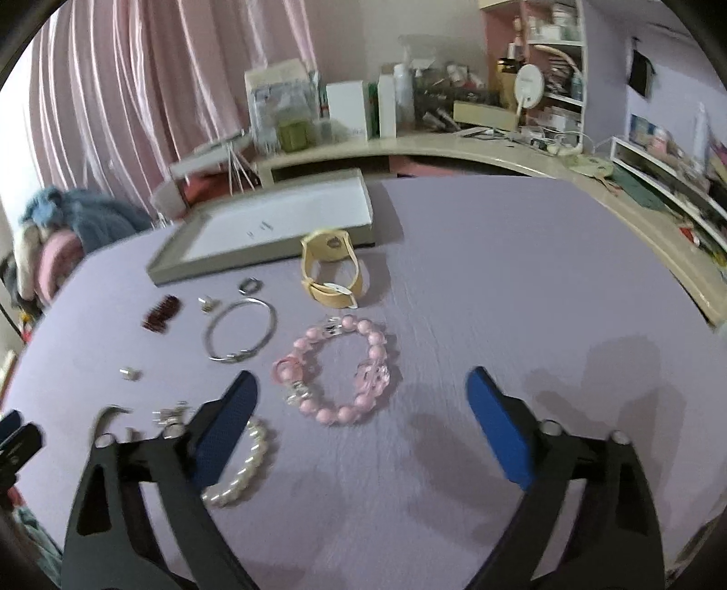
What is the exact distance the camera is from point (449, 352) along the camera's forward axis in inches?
7.51

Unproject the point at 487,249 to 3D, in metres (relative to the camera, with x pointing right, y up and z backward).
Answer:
(0.131, 0.048, -0.273)

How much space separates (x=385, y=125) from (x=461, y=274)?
0.667m

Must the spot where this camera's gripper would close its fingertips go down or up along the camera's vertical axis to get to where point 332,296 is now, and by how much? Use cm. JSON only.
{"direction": "up", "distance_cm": 3.6}

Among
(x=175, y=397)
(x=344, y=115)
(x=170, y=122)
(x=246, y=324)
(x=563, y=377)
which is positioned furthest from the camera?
(x=170, y=122)

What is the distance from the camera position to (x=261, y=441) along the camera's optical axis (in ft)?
0.494

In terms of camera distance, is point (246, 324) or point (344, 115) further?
point (344, 115)

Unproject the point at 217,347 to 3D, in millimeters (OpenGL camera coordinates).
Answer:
(-125, -45, -216)

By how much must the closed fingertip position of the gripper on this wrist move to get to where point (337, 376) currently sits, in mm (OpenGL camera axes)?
(-19, -19, -58)

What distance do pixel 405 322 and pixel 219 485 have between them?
0.181m

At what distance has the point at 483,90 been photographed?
30.67 inches

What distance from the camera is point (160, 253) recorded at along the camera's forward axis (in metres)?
0.314

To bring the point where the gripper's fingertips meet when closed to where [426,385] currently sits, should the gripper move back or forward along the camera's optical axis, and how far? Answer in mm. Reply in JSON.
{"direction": "forward", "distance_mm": 46}

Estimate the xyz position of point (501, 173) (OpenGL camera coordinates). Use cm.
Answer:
(35.4, 31.3, -60.5)

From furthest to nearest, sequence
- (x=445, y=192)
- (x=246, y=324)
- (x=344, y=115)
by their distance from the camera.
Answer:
(x=344, y=115) > (x=445, y=192) > (x=246, y=324)

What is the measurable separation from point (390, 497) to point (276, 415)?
9.1 cm

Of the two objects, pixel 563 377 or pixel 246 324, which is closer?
pixel 563 377

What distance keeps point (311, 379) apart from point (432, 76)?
1.041 m

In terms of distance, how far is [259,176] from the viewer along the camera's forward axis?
676mm

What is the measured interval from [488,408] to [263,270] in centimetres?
26.1

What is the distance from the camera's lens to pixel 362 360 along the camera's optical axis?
0.632ft

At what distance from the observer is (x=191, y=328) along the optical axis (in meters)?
0.236

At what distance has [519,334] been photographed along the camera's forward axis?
193 mm

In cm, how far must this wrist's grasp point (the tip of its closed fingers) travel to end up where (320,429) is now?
6.3

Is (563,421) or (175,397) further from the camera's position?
(175,397)

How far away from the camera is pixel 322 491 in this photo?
13.0cm

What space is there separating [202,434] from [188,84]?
1252 millimetres
